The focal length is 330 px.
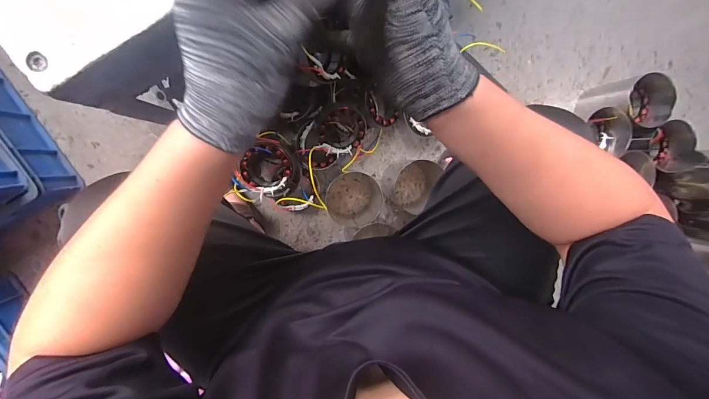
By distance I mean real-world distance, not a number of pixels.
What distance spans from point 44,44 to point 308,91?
465 millimetres

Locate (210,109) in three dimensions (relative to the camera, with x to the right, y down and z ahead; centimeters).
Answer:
(-9.5, -6.0, 21.9)

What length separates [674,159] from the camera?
0.809m

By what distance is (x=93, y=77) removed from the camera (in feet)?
1.395

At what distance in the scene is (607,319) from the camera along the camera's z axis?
24.8 cm

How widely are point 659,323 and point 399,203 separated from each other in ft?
2.142

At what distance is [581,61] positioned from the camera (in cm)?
88.5

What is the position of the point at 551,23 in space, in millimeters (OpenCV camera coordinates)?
(510, -457, 857)

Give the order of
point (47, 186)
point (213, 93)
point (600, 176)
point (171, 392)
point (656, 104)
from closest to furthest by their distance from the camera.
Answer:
1. point (213, 93)
2. point (171, 392)
3. point (600, 176)
4. point (47, 186)
5. point (656, 104)

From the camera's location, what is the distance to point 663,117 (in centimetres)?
77.7

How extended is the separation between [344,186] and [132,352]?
62.1cm

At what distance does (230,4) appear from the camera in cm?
19.7

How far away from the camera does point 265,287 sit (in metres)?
0.449

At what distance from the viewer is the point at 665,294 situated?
0.245 meters

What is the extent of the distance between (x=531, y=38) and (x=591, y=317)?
0.834 m

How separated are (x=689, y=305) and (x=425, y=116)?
237 millimetres

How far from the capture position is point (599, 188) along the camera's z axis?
301mm

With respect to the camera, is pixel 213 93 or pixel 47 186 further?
pixel 47 186

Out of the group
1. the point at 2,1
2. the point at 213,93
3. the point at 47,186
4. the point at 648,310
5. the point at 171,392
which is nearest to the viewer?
the point at 213,93

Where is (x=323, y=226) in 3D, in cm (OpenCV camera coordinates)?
(-8.0, 6.9, 86.0)

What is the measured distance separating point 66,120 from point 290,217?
55.1 centimetres

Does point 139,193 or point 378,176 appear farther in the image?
point 378,176
